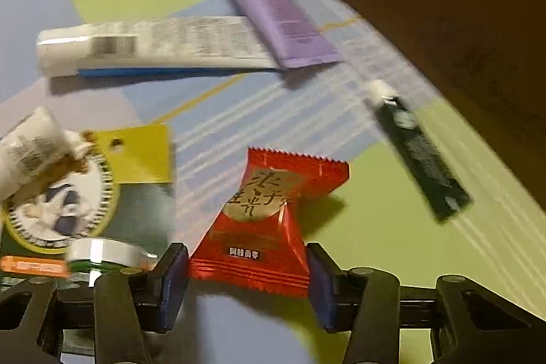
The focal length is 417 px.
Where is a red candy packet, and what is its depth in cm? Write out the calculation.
Location: (266, 224)
Edge pixels: (244, 288), (292, 153)
Apparent span = √((292 − 244)² + (288 − 153)²) = 143 px
Real span ≈ 5.2 cm
Depth = focal length × real span ÷ apparent span = 417 × 5.2 ÷ 143 = 15.2 cm
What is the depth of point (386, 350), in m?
0.062
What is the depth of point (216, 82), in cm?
22.7
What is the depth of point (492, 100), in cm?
19.7
